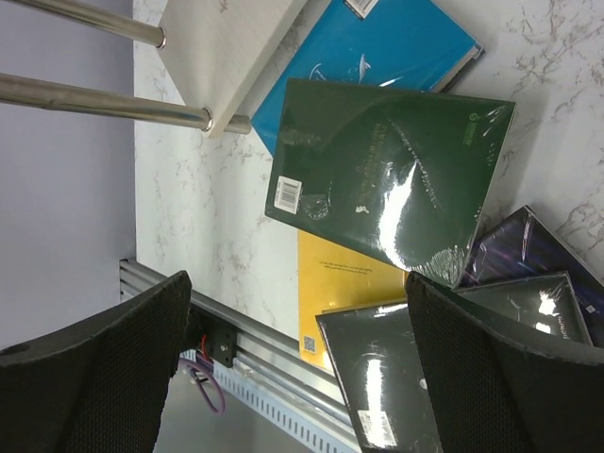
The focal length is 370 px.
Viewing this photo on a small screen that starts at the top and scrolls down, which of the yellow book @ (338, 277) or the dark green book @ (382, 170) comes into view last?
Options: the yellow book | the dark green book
the yellow book
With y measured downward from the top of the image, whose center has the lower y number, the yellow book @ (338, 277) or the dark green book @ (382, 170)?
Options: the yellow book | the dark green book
the dark green book
